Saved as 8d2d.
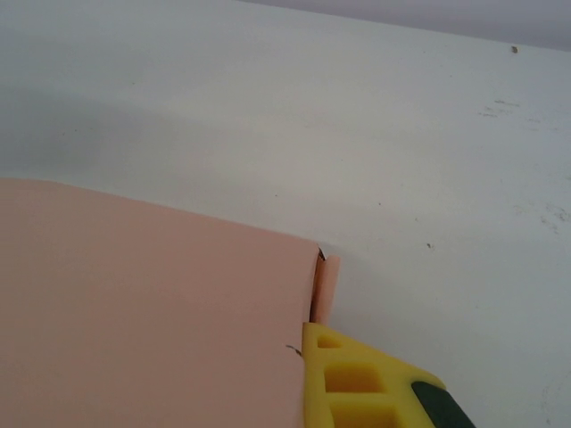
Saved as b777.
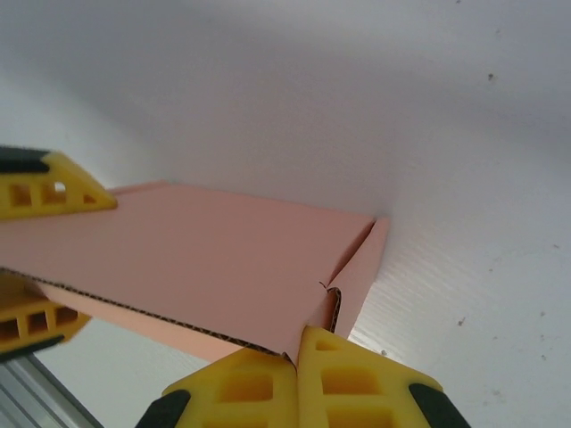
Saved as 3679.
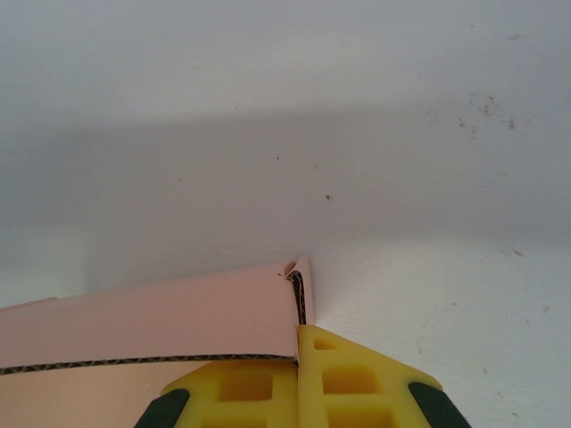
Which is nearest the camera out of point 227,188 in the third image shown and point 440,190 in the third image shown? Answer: point 440,190 in the third image shown
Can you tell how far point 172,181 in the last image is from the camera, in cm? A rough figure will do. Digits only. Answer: 23
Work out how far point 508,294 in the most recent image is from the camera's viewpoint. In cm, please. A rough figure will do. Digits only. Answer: 17
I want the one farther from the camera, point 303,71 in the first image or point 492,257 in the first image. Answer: point 303,71 in the first image
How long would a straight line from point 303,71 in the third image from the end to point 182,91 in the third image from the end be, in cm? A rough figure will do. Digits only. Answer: 11
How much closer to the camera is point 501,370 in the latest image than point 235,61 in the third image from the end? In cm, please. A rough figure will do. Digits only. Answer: 17
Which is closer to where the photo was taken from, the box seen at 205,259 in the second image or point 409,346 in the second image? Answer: box seen at 205,259 in the second image
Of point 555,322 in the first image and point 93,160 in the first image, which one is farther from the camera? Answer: point 93,160 in the first image
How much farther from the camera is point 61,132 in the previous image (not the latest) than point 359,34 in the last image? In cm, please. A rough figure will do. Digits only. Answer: 7
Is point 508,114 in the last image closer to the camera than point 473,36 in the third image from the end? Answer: yes
